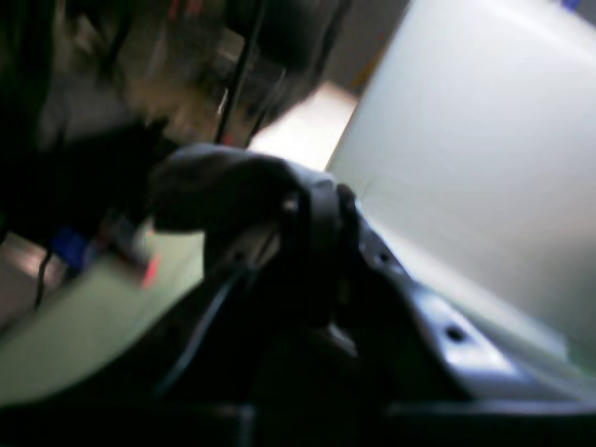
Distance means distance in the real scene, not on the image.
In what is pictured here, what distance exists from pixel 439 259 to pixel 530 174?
0.830ft

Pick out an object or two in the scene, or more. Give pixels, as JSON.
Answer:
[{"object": "t-shirt", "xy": [216, 187]}]

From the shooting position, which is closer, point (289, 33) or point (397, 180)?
point (397, 180)

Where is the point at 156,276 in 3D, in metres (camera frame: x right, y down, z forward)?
(-0.196, 0.074, 0.475)

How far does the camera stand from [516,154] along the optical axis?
613 mm

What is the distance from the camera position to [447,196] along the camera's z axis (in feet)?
2.263

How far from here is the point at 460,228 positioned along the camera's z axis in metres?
0.714

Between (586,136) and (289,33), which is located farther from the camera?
(289,33)

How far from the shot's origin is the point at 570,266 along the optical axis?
2.250ft

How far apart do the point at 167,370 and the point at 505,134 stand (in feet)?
2.296

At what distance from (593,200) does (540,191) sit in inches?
3.66

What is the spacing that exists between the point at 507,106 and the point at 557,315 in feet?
1.639

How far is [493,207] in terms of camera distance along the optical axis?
2.214 ft

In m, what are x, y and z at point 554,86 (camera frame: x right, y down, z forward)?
(0.424, -0.227, 0.540)

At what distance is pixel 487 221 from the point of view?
691 millimetres

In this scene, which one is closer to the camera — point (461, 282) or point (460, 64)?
point (460, 64)

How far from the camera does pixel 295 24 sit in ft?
3.834

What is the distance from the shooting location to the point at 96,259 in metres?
0.464
